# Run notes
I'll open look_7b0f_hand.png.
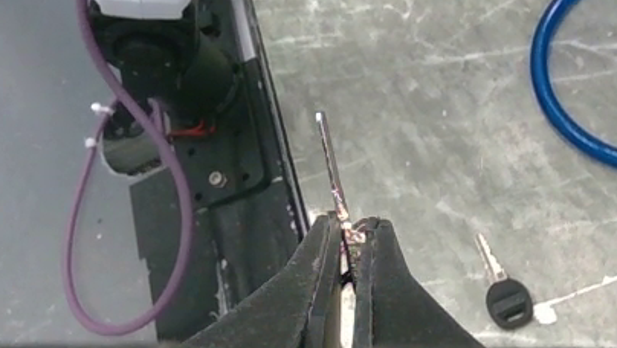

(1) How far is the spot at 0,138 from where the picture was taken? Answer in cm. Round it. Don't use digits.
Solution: Sixty-three centimetres.
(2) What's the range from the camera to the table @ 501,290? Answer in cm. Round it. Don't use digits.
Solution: Forty centimetres.
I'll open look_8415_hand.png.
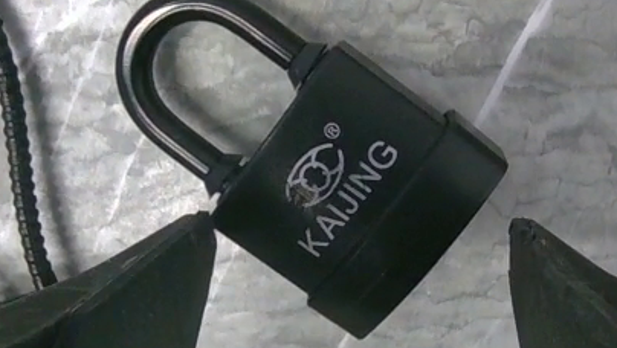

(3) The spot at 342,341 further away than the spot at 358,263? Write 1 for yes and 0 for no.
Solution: 1
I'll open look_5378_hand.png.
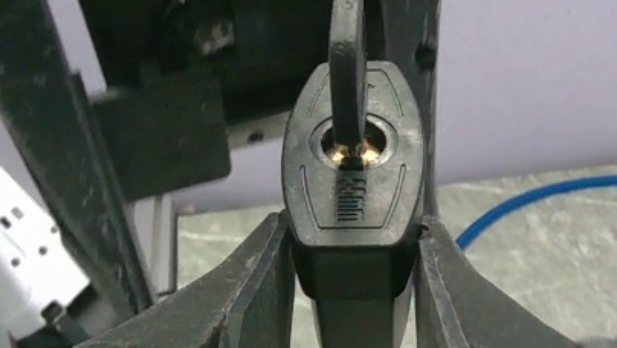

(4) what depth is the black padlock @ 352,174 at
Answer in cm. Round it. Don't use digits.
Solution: Thirteen centimetres.
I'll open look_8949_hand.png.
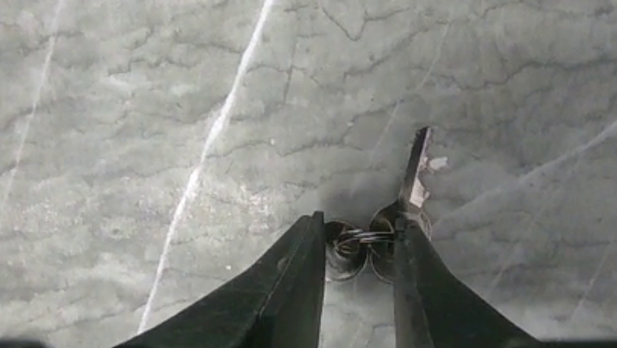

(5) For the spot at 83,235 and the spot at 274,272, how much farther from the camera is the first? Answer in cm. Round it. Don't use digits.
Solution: Six centimetres.
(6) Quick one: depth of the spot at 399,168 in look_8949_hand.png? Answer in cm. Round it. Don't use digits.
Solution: Fifteen centimetres.
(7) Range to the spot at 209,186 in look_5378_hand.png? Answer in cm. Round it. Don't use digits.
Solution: Seventy-nine centimetres.
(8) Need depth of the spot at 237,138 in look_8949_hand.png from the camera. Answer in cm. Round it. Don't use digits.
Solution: Fifteen centimetres.
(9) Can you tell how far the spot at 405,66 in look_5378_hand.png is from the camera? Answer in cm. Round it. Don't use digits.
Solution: Nineteen centimetres.
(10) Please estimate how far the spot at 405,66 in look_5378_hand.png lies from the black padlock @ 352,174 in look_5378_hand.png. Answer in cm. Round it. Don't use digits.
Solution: Seven centimetres.
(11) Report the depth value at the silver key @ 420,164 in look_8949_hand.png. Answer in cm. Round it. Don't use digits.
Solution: Fifteen centimetres.
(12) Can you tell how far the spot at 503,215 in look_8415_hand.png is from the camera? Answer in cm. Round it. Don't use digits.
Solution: Seventeen centimetres.
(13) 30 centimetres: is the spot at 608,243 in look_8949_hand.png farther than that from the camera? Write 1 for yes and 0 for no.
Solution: 0
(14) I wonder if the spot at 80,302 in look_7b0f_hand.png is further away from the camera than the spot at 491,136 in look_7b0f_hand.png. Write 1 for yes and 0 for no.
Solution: 1
